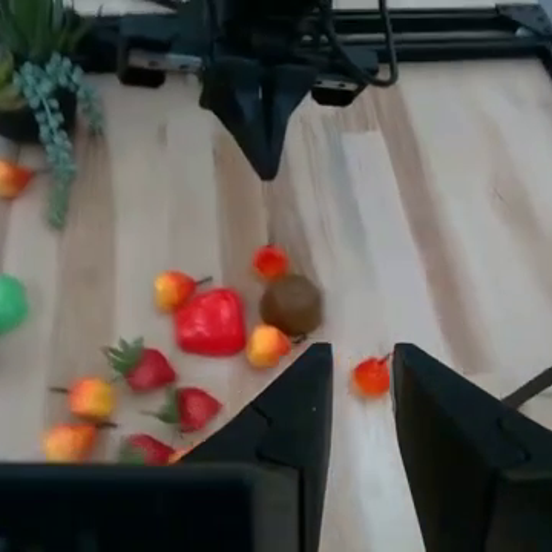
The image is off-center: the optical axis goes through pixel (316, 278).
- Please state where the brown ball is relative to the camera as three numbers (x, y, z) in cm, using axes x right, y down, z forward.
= [-1.8, 1.5, 38.8]
